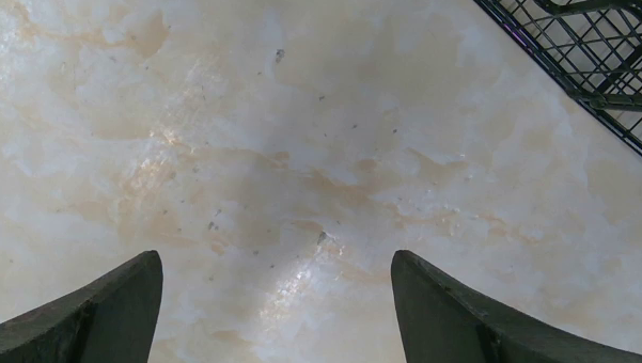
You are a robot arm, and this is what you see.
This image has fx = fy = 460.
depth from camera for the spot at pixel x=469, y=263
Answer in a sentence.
The camera is 22.5 cm from the spot at pixel x=469, y=263.
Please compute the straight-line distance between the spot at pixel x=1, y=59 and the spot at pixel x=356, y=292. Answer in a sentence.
The distance is about 19.4 cm.
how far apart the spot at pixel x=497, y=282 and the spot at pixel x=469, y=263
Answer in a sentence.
That's roughly 1.8 cm.
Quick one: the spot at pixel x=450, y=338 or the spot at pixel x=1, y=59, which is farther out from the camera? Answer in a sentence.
The spot at pixel x=1, y=59 is the farther one.
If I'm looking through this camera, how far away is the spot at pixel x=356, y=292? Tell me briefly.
Roughly 22.5 cm.
